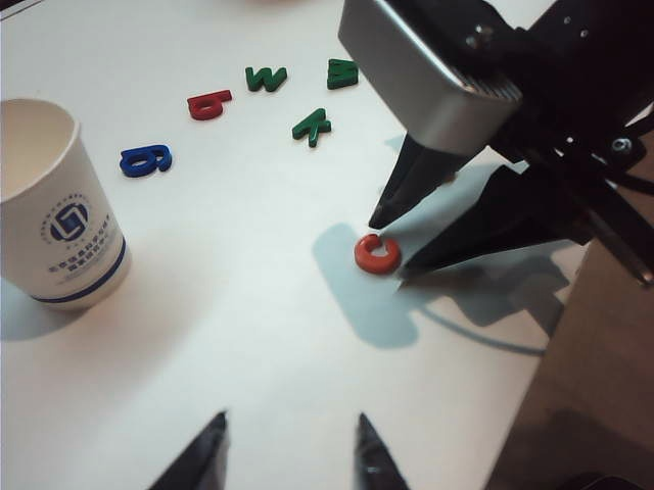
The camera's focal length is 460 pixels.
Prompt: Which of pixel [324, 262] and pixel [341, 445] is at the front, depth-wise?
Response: pixel [341, 445]

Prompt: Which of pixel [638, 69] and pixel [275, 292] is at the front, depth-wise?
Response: pixel [638, 69]

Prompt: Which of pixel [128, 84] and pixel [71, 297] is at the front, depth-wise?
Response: pixel [71, 297]

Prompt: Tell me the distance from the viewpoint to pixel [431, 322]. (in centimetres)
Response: 22.5 cm

